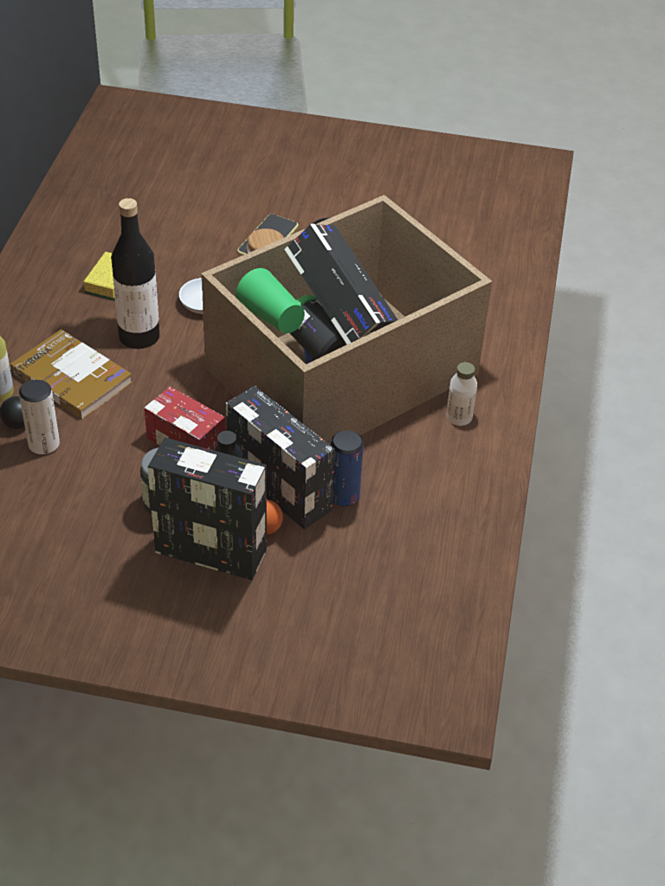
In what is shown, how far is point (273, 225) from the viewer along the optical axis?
2.846m

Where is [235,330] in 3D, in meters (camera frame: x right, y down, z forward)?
(-0.166, -0.191, 2.388)

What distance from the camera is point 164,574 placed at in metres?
2.226

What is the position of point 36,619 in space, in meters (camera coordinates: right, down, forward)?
(-0.455, 0.271, 2.156)

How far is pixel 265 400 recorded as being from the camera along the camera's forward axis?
2291 millimetres

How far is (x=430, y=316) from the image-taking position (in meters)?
2.363

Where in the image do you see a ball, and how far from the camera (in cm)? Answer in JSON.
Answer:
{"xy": [12, 413], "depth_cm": 239.5}

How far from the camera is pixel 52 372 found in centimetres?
250.5

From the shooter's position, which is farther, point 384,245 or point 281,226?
point 281,226

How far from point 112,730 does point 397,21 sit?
9.686 ft

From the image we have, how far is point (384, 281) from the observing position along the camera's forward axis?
2680mm

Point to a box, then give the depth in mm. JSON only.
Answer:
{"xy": [284, 455], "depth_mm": 2224}

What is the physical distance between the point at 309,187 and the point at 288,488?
0.920 meters

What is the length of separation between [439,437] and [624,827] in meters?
0.909

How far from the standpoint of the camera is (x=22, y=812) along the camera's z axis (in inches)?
107.64

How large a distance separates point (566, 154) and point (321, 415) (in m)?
1.074

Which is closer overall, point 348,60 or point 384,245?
point 384,245

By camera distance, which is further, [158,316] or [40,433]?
[158,316]

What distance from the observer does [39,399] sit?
7.549 ft
